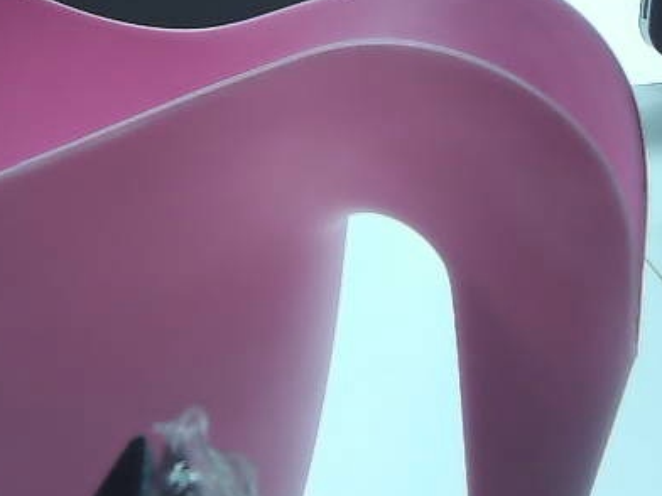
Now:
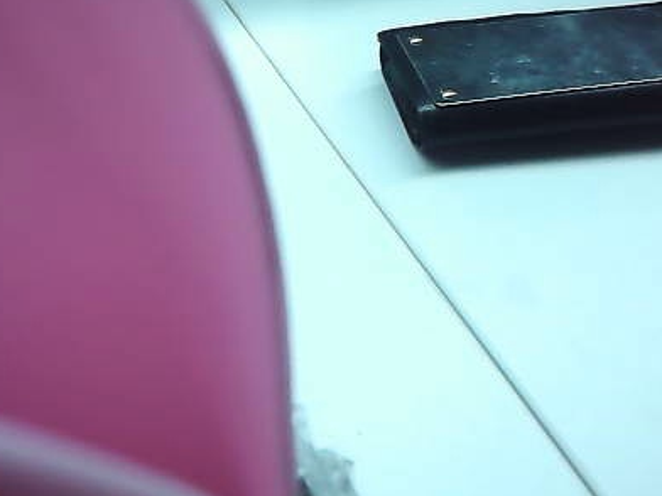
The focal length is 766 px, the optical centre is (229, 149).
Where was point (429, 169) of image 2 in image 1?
out of view
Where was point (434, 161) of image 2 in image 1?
out of view
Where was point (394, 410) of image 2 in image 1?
out of view
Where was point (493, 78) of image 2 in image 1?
out of view
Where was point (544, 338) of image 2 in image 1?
out of view
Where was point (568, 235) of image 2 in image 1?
out of view
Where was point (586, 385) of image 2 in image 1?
out of view
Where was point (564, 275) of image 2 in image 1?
out of view
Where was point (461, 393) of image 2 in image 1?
out of view
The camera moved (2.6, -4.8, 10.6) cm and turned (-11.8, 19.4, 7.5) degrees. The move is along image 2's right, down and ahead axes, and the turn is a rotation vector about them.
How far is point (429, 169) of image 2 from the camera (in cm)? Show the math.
In image 1: out of view, so can't triangulate
Estimated depth ≈ 33.6 cm
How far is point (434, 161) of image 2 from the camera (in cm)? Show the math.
In image 1: out of view, so can't triangulate
Estimated depth ≈ 34.0 cm
